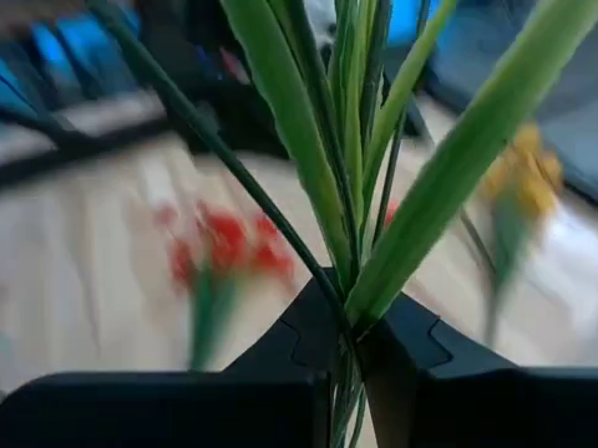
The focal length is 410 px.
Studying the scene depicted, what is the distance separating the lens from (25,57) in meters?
1.405

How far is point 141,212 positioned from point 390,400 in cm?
50.8

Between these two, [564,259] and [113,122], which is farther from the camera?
[113,122]

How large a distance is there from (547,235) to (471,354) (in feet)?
1.448

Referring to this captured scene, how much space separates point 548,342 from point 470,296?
7.6 centimetres

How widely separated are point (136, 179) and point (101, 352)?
0.269 meters

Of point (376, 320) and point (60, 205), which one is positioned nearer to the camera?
point (376, 320)

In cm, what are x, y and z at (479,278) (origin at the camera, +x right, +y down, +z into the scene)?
(18.2, 5.5, 40.1)

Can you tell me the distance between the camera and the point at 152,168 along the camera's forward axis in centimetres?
59.7

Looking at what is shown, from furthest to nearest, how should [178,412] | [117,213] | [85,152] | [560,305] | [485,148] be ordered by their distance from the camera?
1. [85,152]
2. [117,213]
3. [560,305]
4. [485,148]
5. [178,412]

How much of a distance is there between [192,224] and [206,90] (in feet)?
0.924

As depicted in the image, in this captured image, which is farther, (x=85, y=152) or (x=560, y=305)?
(x=85, y=152)

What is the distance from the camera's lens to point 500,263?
0.395 metres

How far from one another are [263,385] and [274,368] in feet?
0.080

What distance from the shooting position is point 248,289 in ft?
1.393

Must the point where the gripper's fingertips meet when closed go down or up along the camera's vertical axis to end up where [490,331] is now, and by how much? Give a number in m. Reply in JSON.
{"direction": "down", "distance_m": 0.080}

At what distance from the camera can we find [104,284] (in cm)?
45.2

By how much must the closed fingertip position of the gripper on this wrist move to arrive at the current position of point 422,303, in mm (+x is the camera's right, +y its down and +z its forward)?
(107, 59, 281)

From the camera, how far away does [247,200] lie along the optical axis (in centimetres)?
52.2

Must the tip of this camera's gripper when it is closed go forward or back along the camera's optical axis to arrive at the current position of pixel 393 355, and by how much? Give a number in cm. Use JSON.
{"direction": "back", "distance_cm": 3.8}

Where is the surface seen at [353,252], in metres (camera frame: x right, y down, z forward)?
(0.013, 0.006, 0.093)

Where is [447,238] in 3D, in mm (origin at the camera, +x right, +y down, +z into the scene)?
(166, 16, 442)

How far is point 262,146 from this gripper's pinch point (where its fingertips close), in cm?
16.0

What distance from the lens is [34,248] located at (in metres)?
0.505

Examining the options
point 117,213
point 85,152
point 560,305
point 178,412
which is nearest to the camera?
point 178,412

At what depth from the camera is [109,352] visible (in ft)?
1.283

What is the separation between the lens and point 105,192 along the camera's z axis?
56.8 centimetres
